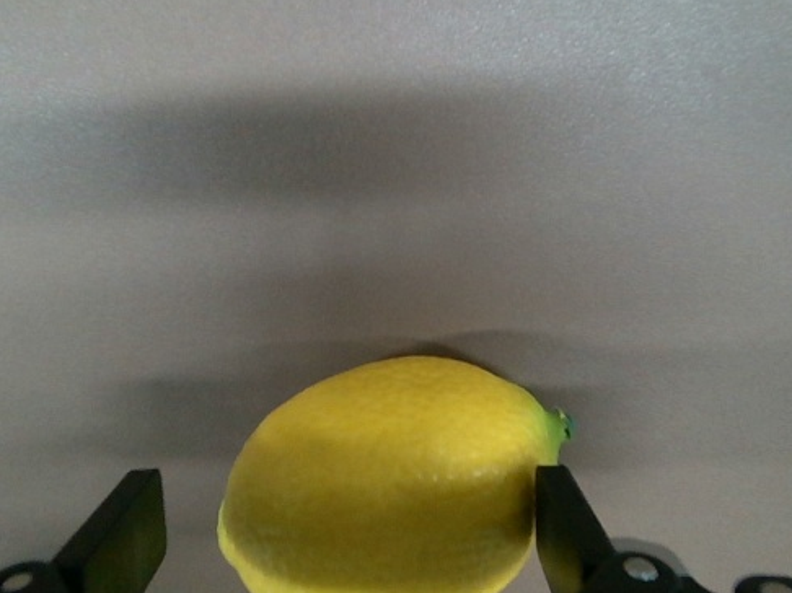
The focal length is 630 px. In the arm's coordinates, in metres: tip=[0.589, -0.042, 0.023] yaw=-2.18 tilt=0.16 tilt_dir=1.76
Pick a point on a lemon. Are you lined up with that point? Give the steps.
Lemon: at (375, 517)
Going straight down, the gripper lands at: (349, 476)
Gap right in the picture: about 0.011 m
Gap up in the picture: about 0.009 m (measured in the arm's xy plane; from this camera angle, the point appears below the landing spot)
Picture right, in the arm's axes = (cos(yaw), sin(yaw)) = (cos(-2.18), sin(-2.18)) = (-0.572, -0.820)
Picture up, in the arm's axes = (-sin(yaw), cos(yaw)) = (0.820, -0.572)
Move = gap right * picture right + gap up * picture up = 0.011 * (-0.572, -0.820) + 0.009 * (0.820, -0.572) = (0.001, -0.014) m
Target = tip + move = (0.589, -0.042) + (0.001, -0.014) = (0.590, -0.056) m
Length of the move = sqrt(0.001^2 + (-0.014)^2) = 0.014 m
Lined up (within 0.02 m)? 0.014 < 0.02, so yes
